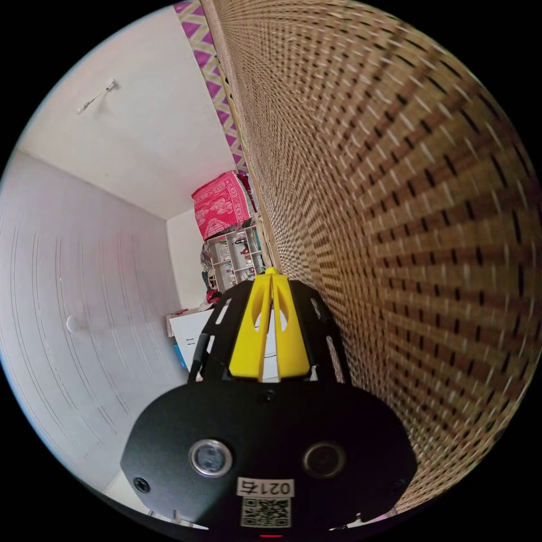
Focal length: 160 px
For the surface at (193, 201) and the surface at (152, 296), whose distance to the camera is larger?

Farther: the surface at (193, 201)

For the surface at (240, 171) and the surface at (214, 253), whose distance to the camera is larger?

Farther: the surface at (214, 253)

For the surface at (182, 334) and the surface at (226, 262), whose distance to the camera is larger?

Farther: the surface at (226, 262)

Would the surface at (149, 362) be more than 0.9 metres from the camera in this shot? True or false?

True

I'd like to know the distance between the surface at (193, 201) and the surface at (152, 296).

Close to 2.26 metres.

